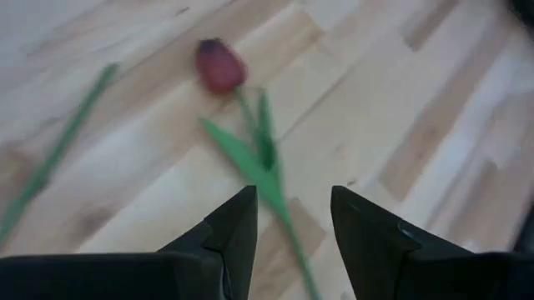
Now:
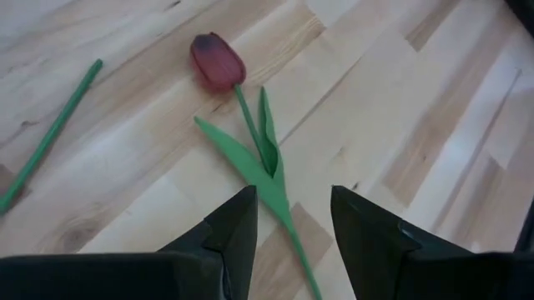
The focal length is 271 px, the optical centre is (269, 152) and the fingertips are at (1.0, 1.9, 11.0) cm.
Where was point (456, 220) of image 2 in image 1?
[451, 216]
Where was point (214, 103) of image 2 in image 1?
[216, 104]
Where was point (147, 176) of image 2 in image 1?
[153, 170]
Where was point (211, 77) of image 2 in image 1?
[214, 80]
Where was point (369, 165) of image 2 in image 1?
[365, 162]
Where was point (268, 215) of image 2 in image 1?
[266, 209]
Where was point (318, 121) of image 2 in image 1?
[316, 120]
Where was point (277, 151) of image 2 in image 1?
[275, 147]
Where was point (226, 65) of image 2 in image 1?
[228, 69]
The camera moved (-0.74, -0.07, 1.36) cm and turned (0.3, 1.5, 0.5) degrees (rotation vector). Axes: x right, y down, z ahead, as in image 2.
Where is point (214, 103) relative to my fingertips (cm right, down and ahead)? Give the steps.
Same point in image 1: (216, 104)
Lens distortion: small
Corrected for the turn = (216, 104) rotated by (-0.3, -1.5, -0.5) degrees = (208, 106)
Disparity in x = 208 - 214 = -6 px, too small to triangulate
Estimated depth ≈ 21.0 cm
Right of the camera = (x - centre x) × depth / focal length = (214 - 269) × 21.0 / 271 = -4.3 cm
Down from the camera = (y - centre y) × depth / focal length = (103 - 152) × 21.0 / 271 = -3.8 cm
Offset = (right, down, depth) - fingertips = (-4.3, -3.8, 21.0) - (1.0, 1.9, 11.0) = (-5.3, -5.7, 10.0) cm
If I closed now, would that point be between the fingertips? no
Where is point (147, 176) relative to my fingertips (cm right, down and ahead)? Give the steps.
Same point in image 1: (153, 170)
Lens distortion: small
Corrected for the turn = (153, 170) rotated by (-0.3, -1.5, -0.5) degrees = (145, 173)
Disparity in y = 173 - 176 = -3 px, too small to triangulate
Estimated depth ≈ 18.4 cm
Right of the camera = (x - centre x) × depth / focal length = (147 - 269) × 18.4 / 271 = -8.3 cm
Down from the camera = (y - centre y) × depth / focal length = (176 - 152) × 18.4 / 271 = 1.6 cm
Offset = (right, down, depth) - fingertips = (-8.3, 1.6, 18.4) - (1.0, 1.9, 11.0) = (-9.3, -0.3, 7.4) cm
If I closed now, would that point be between the fingertips? no
